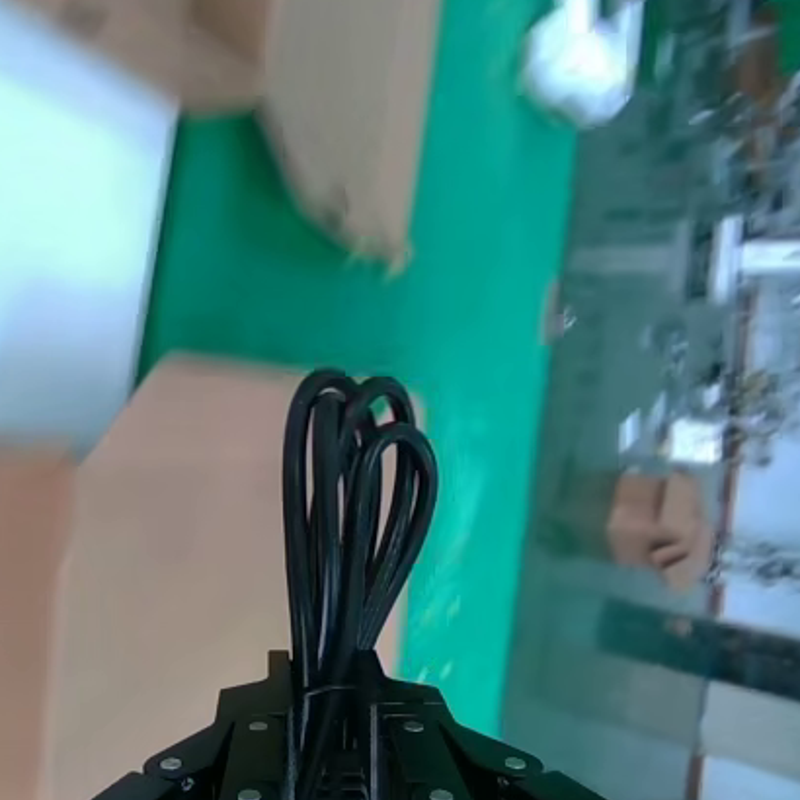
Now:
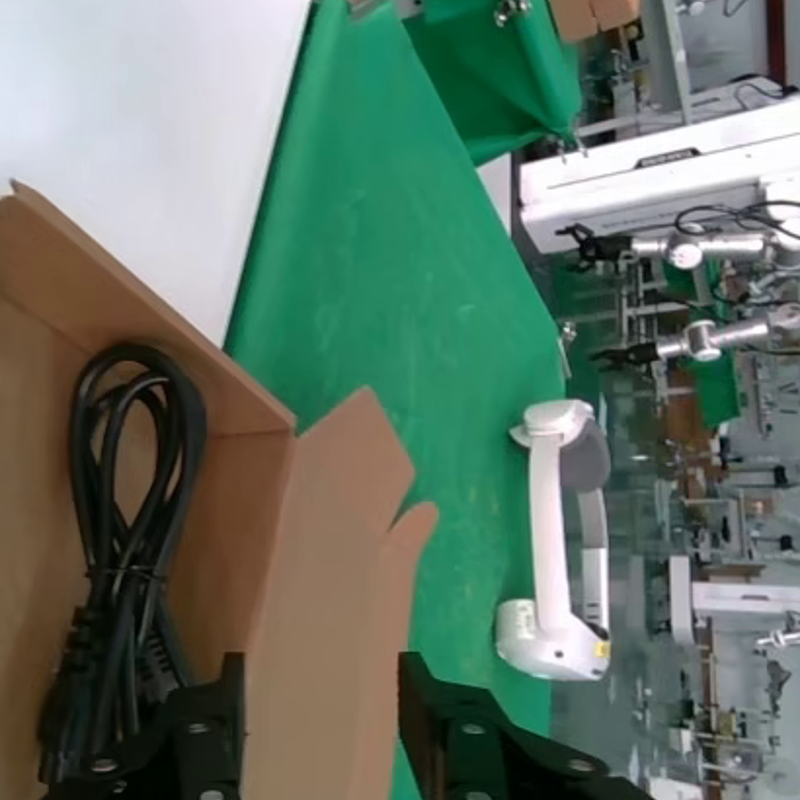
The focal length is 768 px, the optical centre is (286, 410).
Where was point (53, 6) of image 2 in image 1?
out of view
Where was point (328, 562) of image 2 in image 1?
out of view
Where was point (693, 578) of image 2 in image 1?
[743, 241]
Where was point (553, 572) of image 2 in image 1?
[584, 10]
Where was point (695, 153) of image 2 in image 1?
out of view
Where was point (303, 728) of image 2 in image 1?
[352, 13]
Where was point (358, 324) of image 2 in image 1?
out of view
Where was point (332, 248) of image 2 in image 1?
out of view
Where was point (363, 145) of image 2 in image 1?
out of view
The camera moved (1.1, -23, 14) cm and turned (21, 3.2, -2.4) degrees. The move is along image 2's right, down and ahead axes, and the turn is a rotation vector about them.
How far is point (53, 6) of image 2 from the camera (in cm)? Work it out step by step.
Same point in image 1: out of view, so can't triangulate
Depth by eye ≈ 31.6 cm
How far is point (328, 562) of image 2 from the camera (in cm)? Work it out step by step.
Same point in image 1: out of view, so can't triangulate
Depth by eye ≈ 43.7 cm
